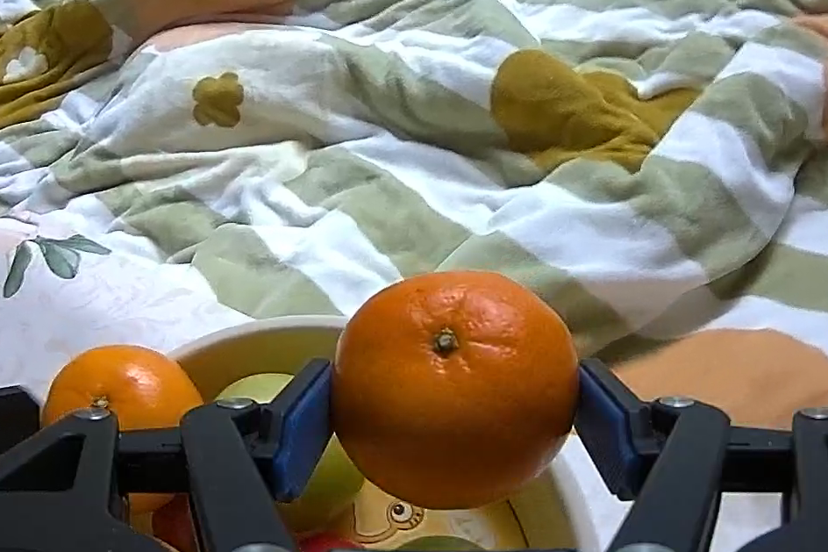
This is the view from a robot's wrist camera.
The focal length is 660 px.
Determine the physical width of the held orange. 4.7 centimetres
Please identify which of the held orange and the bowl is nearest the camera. The held orange
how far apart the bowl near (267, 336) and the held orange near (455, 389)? 13.7 centimetres
